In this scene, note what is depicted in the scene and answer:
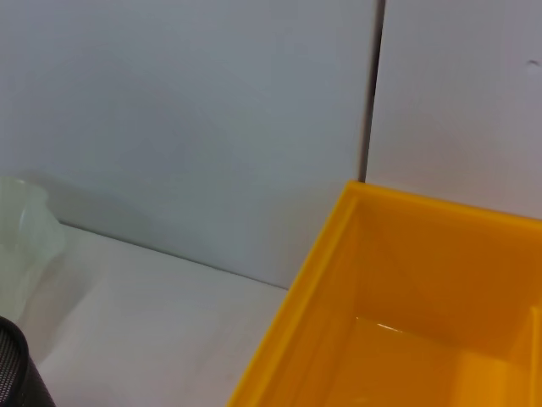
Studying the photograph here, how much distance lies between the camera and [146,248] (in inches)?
18.09

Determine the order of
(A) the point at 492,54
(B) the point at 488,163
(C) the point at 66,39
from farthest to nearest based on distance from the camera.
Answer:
(C) the point at 66,39 → (B) the point at 488,163 → (A) the point at 492,54

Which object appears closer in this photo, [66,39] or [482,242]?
[482,242]

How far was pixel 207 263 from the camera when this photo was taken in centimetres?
43.9

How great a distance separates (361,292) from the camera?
0.370m

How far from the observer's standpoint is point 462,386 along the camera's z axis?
34.2 centimetres

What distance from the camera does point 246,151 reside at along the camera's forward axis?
1.142 feet

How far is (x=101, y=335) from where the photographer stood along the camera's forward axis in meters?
0.384

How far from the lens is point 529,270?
299 millimetres

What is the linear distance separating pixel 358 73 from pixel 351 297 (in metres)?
0.156

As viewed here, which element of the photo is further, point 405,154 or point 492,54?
point 405,154

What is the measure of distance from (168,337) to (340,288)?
0.144 metres

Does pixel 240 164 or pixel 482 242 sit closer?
pixel 482 242

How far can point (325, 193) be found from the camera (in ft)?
1.123

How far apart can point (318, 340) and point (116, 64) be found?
0.734 ft

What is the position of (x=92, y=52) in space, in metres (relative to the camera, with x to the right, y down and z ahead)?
(-0.125, -0.103, 0.352)

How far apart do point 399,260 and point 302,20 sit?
161 millimetres

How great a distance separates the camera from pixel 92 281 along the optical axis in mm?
429

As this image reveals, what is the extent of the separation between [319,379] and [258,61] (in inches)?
7.69

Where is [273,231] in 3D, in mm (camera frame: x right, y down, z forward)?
(-3, 20, 384)

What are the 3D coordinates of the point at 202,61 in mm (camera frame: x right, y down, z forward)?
(-46, -89, 320)

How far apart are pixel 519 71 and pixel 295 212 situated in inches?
6.62

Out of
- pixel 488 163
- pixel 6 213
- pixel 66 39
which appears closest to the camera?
pixel 488 163
